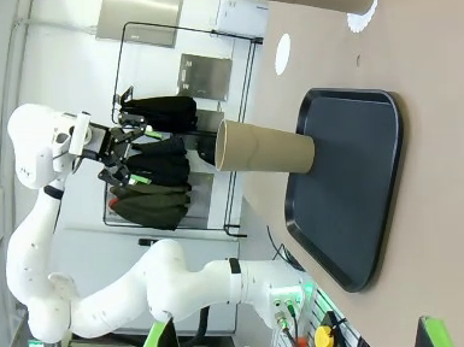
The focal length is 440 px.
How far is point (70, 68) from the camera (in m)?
3.766
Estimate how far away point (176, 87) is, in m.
4.125
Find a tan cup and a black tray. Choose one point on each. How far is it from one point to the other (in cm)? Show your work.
Tan cup: pixel (245, 147), depth ~ 68.1 cm
Black tray: pixel (336, 204), depth ~ 64.8 cm
Offset across the image ~ 16.7 cm
Depth offset = 68.1 - 64.8 = 3.3 cm
Total distance = sqrt(offset across the image**2 + depth offset**2) = sqrt(16.7**2 + 3.3**2) = 17.0 cm
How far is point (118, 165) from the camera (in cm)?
82.1
